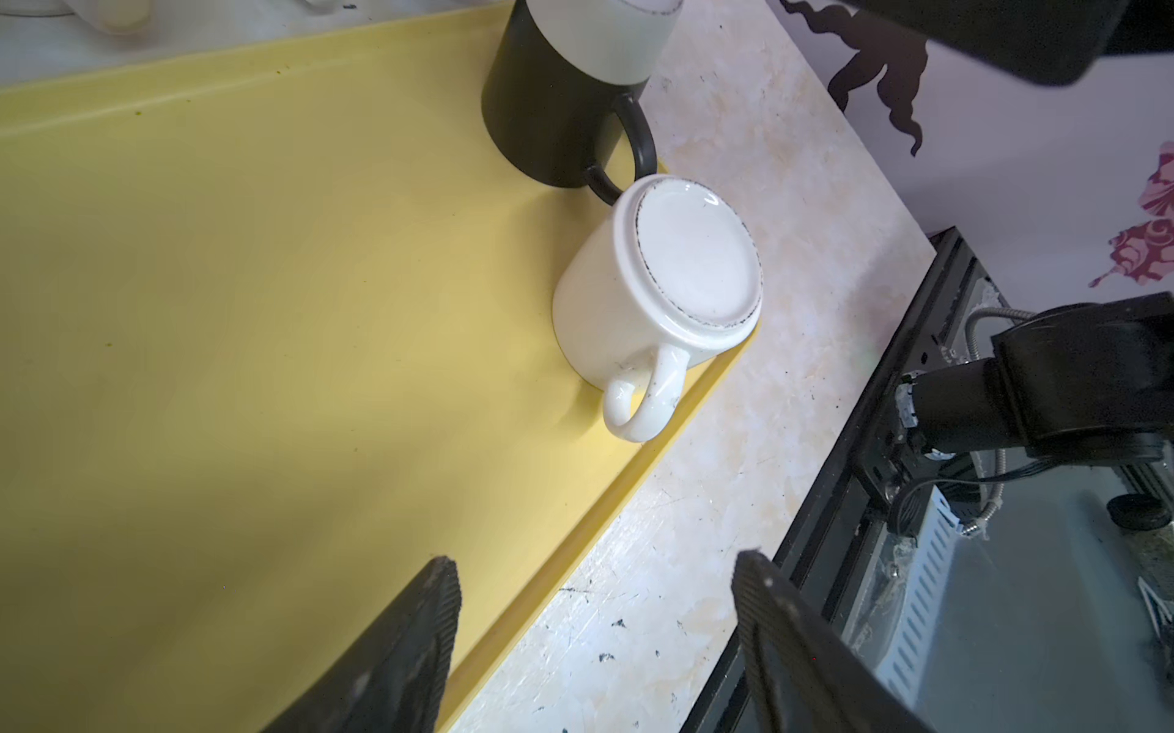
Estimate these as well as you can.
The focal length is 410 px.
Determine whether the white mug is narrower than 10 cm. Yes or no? Yes.
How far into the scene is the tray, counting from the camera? 16.7 cm.
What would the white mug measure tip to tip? 10.7 cm.
